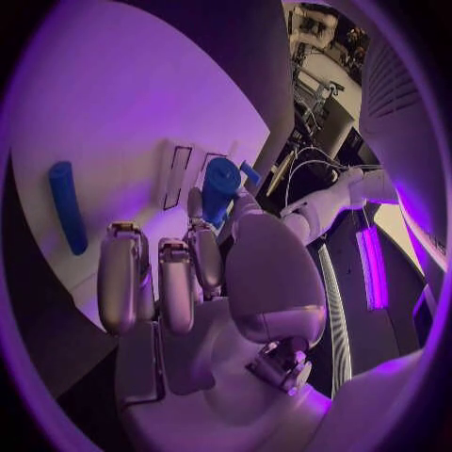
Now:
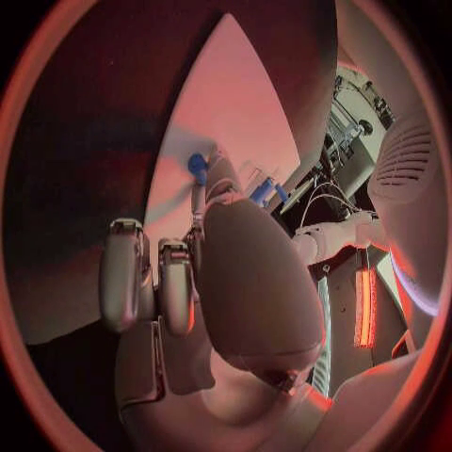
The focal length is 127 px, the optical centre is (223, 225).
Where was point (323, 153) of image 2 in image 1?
[298, 121]
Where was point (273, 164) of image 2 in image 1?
[223, 138]
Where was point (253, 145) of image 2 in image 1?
[161, 116]
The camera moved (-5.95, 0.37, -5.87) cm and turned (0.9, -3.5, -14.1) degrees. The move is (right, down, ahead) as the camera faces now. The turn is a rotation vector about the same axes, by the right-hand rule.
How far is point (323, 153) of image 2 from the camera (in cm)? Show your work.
Match in image 1: (298, 121)
Lens distortion: too large to triangulate
Depth by eye ≈ 56.3 cm
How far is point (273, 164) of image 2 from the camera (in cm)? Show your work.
Match in image 1: (223, 138)
Lens distortion: too large to triangulate
Depth by eye ≈ 21.0 cm
